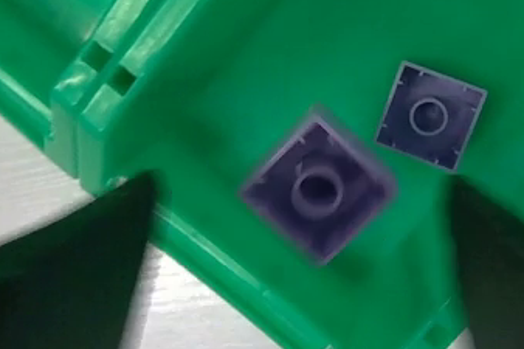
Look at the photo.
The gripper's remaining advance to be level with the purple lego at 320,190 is 4.2 cm.
